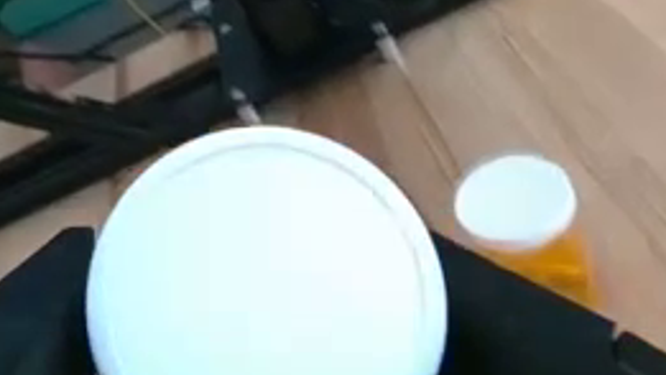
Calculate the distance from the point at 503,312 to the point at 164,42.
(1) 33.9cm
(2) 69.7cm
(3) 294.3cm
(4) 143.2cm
2
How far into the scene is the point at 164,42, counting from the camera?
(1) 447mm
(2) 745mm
2
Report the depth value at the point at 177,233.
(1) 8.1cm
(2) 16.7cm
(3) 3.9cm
1
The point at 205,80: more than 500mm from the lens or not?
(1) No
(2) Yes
2
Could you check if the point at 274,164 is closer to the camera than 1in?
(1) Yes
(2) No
2
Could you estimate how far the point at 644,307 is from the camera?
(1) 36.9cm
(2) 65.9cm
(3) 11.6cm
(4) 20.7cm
1
